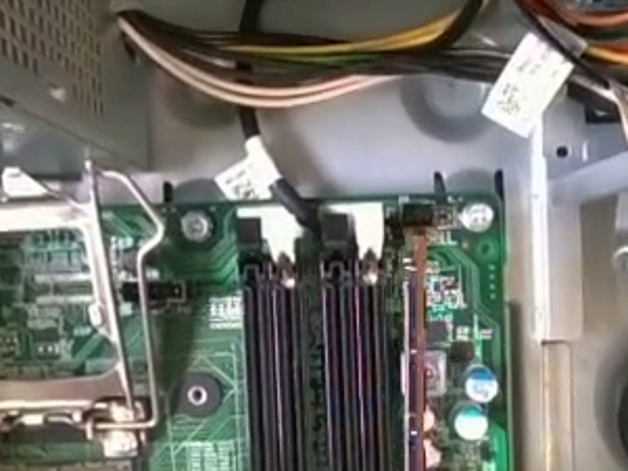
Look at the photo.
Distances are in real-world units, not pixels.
How much is the distance from the spot at 99,346 to the spot at 503,92?
Answer:
11.7 cm.
What's the depth to the spot at 99,346?
Answer:
21.0 cm.
What depth would a depth sensor at the camera report for the spot at 568,313?
Answer:
21.3 cm.
Camera distance of the spot at 503,92?
Answer:
18.8 cm.
